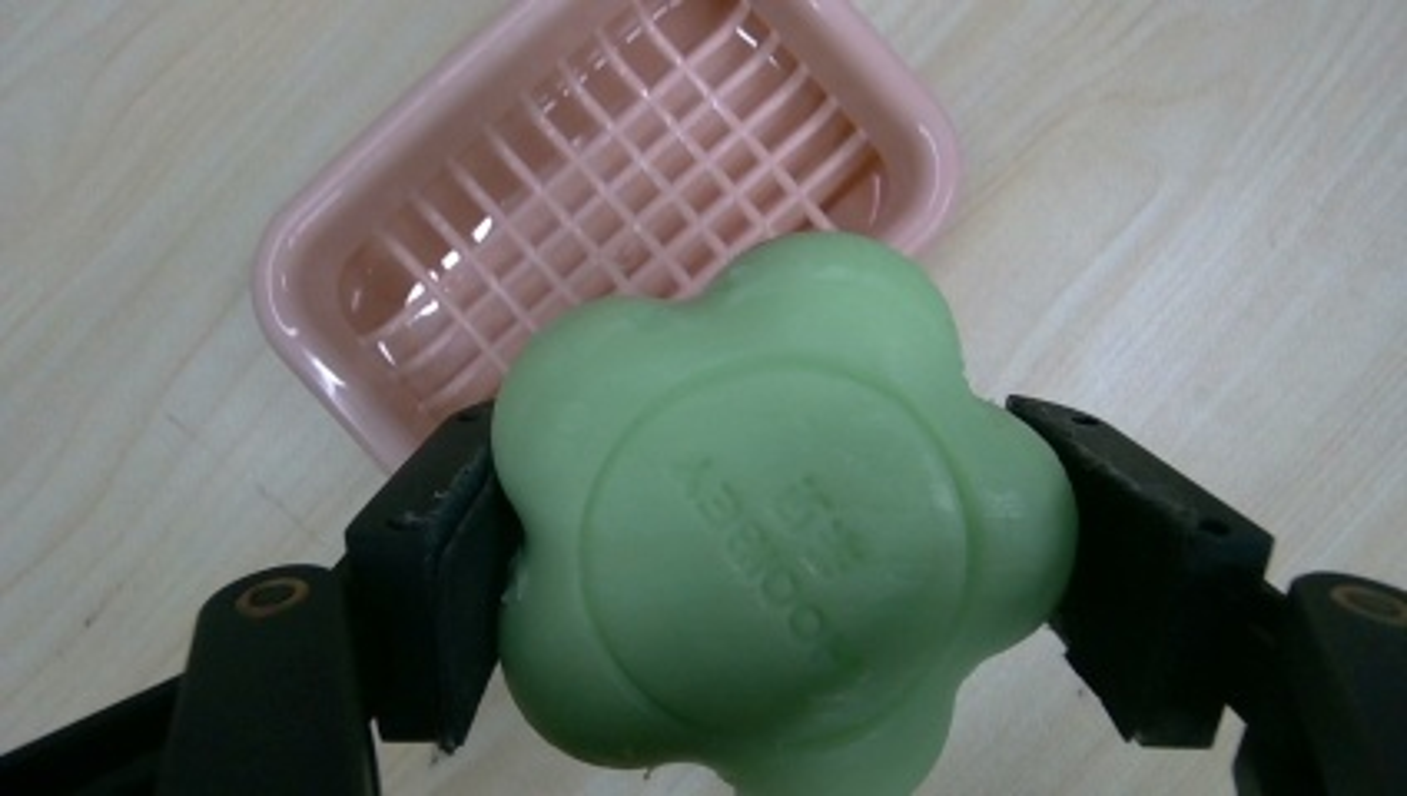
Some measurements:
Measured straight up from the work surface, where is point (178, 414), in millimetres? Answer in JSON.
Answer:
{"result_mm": 0}
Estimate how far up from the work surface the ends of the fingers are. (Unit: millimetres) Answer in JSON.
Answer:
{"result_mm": 52}
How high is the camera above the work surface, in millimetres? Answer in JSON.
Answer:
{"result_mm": 165}
